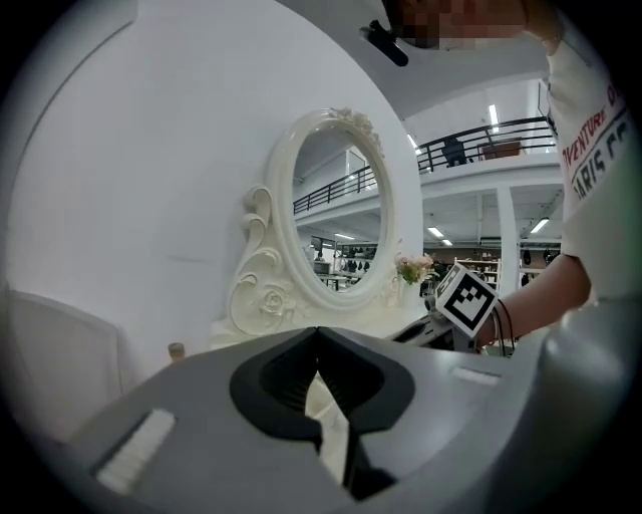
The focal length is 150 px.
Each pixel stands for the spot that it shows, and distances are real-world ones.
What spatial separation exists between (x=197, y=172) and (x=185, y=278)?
8.62 inches

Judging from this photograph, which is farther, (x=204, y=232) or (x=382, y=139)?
(x=382, y=139)

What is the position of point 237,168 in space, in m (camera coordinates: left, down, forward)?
(0.182, -0.195, 0.289)

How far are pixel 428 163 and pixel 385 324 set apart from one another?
3.83 meters

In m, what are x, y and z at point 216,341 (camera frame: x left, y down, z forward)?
(0.200, 0.170, 0.240)

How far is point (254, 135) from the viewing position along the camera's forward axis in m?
0.30

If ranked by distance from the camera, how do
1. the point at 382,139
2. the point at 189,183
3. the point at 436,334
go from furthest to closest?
1. the point at 382,139
2. the point at 189,183
3. the point at 436,334

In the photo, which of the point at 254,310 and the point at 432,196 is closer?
the point at 254,310

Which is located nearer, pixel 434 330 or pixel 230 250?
pixel 434 330

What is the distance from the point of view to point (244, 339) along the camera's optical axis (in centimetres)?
27.0

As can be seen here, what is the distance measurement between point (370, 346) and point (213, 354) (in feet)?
0.28

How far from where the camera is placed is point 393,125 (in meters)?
0.74

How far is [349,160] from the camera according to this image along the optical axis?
19.48 inches

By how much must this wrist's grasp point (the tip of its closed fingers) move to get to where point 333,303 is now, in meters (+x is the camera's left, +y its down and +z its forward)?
(-0.032, 0.079, 0.288)

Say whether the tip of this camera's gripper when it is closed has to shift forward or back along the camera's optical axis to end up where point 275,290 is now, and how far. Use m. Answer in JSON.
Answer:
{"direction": "forward", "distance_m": 0.193}

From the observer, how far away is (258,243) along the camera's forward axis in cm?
29.0

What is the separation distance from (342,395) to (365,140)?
27.43 inches

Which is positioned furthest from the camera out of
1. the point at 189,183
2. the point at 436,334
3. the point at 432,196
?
the point at 432,196

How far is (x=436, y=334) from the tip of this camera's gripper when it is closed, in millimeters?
161

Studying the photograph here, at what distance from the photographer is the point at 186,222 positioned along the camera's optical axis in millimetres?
240

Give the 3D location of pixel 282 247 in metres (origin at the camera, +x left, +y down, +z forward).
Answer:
(0.076, -0.016, 0.310)

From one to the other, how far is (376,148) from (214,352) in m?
0.72

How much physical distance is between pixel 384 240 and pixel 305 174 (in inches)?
16.34

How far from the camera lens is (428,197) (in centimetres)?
253.1

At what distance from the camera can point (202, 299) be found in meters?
0.26

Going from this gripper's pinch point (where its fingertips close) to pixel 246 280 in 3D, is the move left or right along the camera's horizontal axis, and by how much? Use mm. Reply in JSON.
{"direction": "left", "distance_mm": 147}

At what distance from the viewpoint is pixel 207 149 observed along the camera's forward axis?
24.5cm
